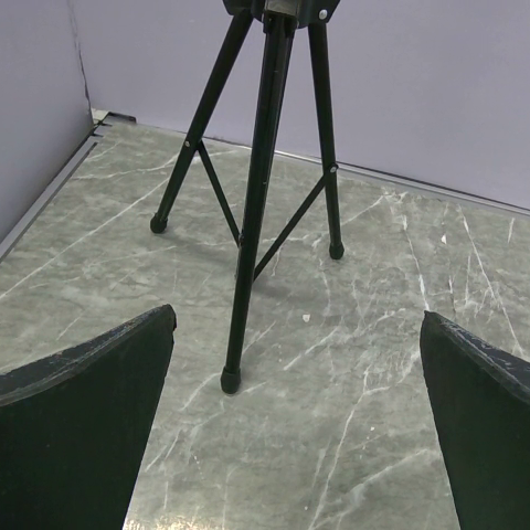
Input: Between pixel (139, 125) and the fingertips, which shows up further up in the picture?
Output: Pixel (139, 125)
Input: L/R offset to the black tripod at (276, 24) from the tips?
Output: Left: 18 mm
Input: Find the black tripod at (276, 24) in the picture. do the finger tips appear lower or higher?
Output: Lower
